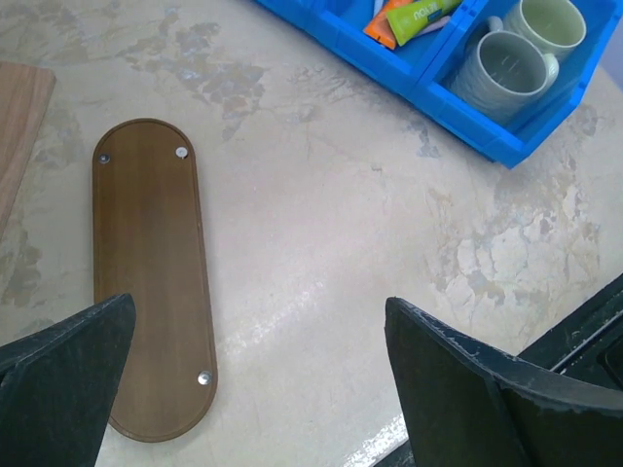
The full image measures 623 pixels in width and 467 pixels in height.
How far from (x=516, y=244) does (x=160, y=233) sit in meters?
0.407

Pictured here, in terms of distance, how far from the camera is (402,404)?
127 millimetres

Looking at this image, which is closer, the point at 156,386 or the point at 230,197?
the point at 156,386

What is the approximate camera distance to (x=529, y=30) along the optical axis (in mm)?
516

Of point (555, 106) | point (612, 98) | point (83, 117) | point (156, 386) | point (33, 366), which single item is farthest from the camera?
point (612, 98)

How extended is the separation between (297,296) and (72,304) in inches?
8.47

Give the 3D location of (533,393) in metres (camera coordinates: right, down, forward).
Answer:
(0.035, 0.026, 0.070)

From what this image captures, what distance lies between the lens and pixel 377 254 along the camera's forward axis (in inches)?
18.42

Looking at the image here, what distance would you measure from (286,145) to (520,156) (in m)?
0.268

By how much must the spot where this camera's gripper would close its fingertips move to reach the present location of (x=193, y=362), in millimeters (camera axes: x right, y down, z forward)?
(-85, 87, 211)

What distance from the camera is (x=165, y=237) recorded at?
0.390 metres

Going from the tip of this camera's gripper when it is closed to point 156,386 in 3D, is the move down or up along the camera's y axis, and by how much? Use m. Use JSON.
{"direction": "down", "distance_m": 0.105}

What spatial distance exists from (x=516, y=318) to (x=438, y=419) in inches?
17.01

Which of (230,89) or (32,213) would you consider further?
(230,89)

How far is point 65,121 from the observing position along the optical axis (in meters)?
0.432

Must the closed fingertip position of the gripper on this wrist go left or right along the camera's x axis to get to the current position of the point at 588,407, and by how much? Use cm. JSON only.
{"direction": "right", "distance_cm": 5.5}

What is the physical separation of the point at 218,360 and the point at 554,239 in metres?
0.423

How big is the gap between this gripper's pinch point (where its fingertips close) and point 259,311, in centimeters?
27.4

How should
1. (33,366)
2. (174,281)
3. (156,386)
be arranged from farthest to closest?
(174,281) → (156,386) → (33,366)

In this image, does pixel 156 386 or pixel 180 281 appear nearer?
pixel 156 386

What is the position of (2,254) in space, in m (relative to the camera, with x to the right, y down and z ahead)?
(-0.292, 0.020, 0.372)

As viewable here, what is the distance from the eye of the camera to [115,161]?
0.403m

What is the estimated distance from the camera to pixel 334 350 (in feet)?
1.377

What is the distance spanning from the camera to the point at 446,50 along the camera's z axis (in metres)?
0.469

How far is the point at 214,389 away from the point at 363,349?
15.4 cm

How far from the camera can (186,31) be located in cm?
51.1

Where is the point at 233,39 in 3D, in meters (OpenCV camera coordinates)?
(-0.100, -0.245, 0.523)
